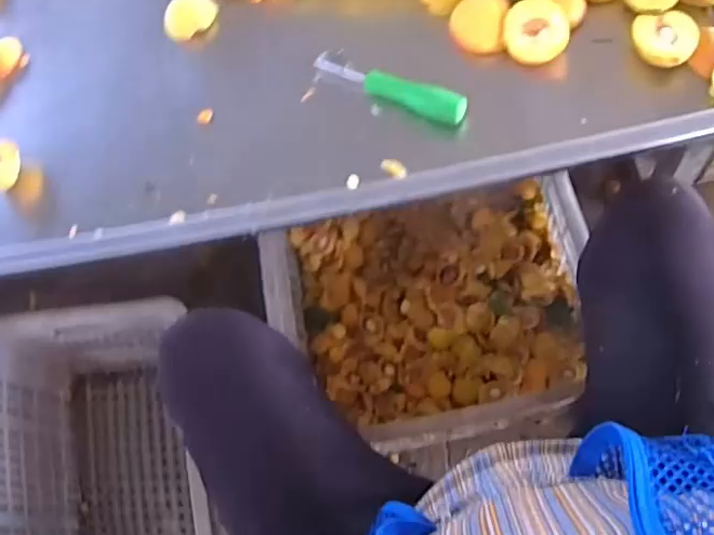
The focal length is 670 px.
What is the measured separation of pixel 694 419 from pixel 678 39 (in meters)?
0.365

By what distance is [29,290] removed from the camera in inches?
43.13

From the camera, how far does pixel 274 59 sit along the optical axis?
0.685m

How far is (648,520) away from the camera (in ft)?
0.976

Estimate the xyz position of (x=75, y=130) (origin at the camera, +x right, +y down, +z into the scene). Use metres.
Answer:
(-0.332, -0.147, 0.718)

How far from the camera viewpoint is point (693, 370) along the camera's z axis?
49.3cm

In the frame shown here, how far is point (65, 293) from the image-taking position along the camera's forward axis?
109.6 cm

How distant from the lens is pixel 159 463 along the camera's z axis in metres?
0.961

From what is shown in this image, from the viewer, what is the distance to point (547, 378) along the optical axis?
0.743 meters

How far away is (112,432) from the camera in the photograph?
0.995 meters

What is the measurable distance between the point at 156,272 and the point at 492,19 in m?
0.683

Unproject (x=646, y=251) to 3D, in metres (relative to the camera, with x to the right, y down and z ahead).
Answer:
(0.250, -0.006, 0.539)

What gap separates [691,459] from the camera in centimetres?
33.2

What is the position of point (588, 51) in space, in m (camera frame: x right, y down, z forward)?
(0.240, -0.218, 0.630)
